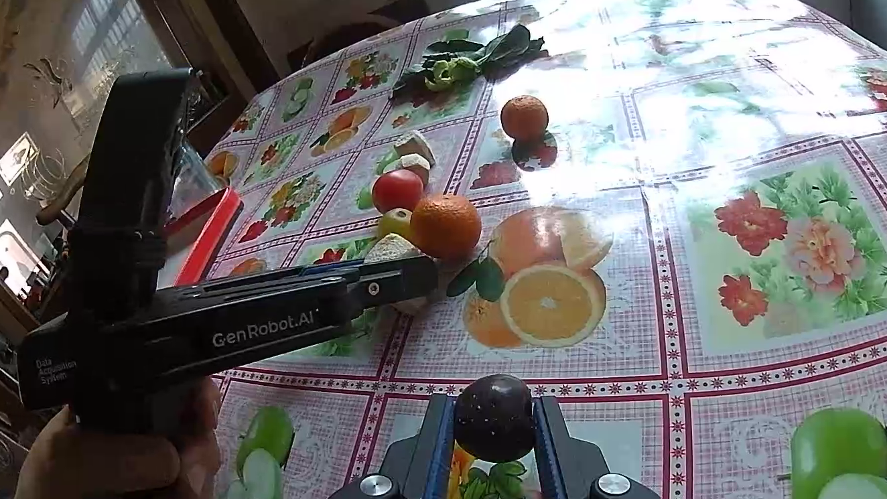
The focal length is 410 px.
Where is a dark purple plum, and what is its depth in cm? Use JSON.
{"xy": [496, 416], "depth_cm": 11.2}
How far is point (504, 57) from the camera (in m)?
0.371
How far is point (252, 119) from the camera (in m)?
0.529
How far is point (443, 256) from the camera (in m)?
0.215
